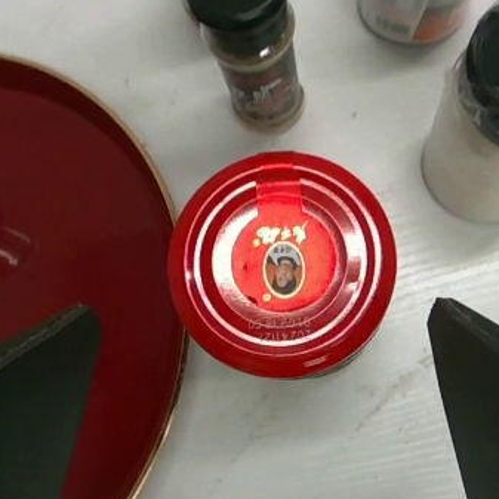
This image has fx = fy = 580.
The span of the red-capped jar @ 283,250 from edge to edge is 6.4 centimetres.
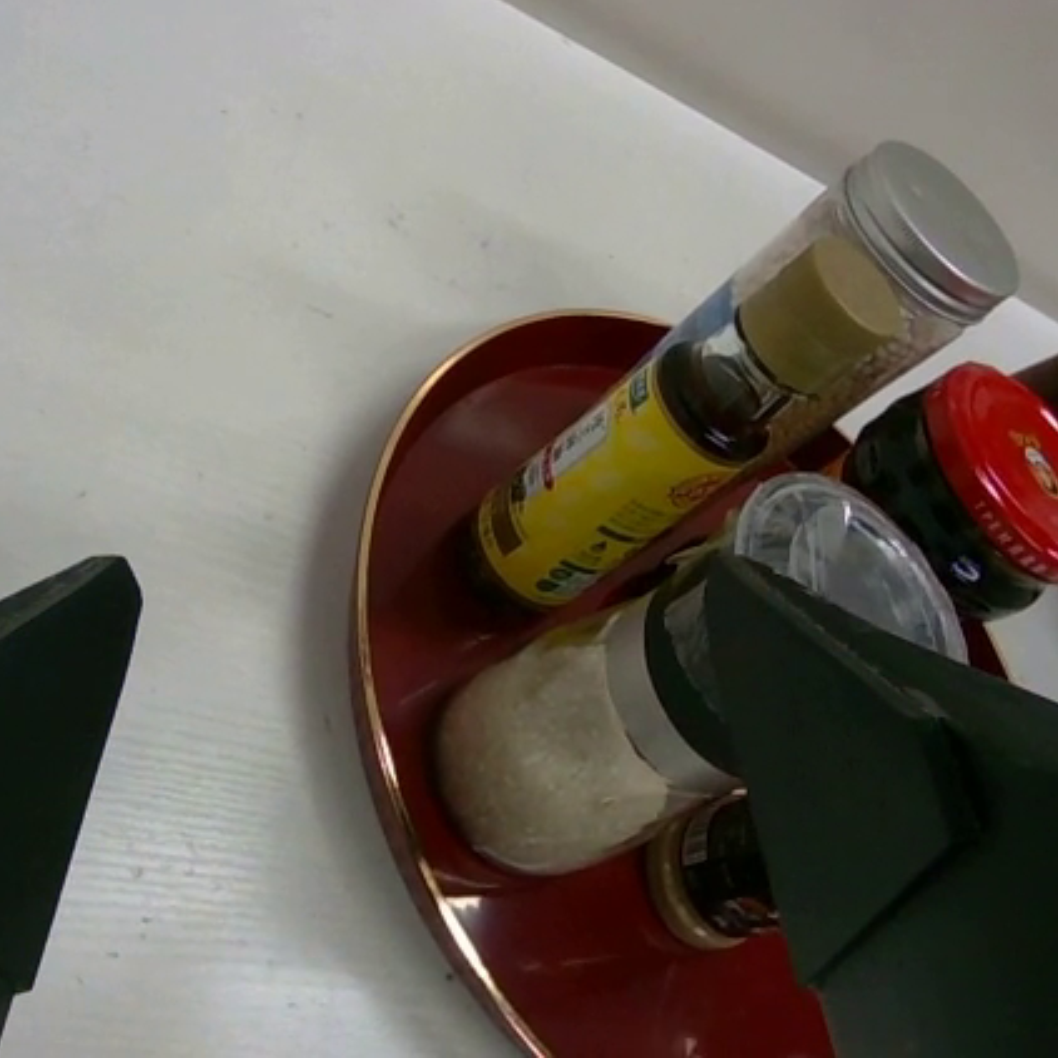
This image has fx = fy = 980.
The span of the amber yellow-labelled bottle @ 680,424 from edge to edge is 3.6 centimetres.
